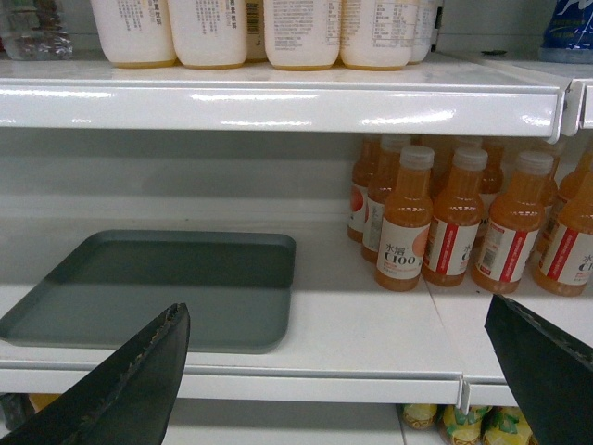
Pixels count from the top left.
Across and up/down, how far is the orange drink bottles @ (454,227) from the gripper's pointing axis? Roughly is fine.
The sideways and vertical offset from the gripper's axis to the orange drink bottles @ (454,227) is 18 centimetres right and 17 centimetres down.
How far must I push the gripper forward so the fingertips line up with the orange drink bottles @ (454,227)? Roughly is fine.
Moving straight along its axis, the tool tip reaches the level of the orange drink bottles @ (454,227) after 34 centimetres.
